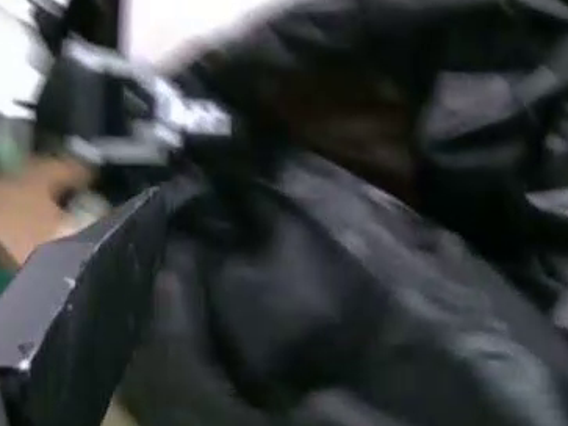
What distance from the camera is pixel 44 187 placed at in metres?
0.804

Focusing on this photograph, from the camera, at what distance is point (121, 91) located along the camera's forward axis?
0.822 feet

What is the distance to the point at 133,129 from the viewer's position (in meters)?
0.256

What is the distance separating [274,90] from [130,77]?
7.5cm

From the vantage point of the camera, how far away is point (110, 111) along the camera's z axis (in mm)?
248

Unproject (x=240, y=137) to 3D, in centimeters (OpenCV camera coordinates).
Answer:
(-2.4, -3.2, 28.1)

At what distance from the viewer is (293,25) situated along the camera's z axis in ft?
0.891

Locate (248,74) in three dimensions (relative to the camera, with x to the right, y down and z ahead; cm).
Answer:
(-2.0, -5.8, 28.2)

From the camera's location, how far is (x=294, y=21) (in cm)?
27.1

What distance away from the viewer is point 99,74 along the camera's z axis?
0.790 feet

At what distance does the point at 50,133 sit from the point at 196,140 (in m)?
0.068

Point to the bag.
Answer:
(404, 351)

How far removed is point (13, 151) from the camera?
0.244 m
